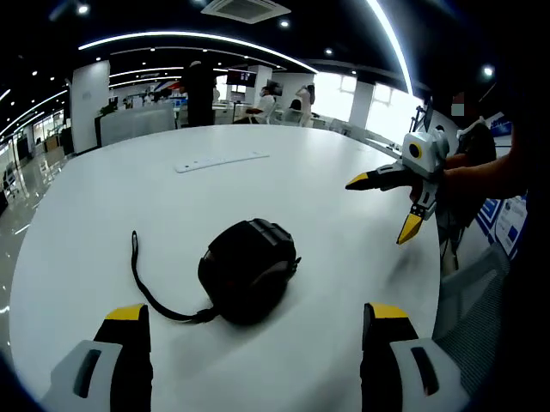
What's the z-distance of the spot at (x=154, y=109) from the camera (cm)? I'd estimate 77.2 cm.
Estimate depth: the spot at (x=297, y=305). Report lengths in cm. Roughly 17.6 cm from the viewpoint.
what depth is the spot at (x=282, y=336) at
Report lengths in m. I'd say 0.147 m.
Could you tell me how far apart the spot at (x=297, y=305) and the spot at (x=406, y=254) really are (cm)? About 24.8 cm.
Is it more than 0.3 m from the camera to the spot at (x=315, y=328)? No.
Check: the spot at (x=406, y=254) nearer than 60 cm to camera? Yes.
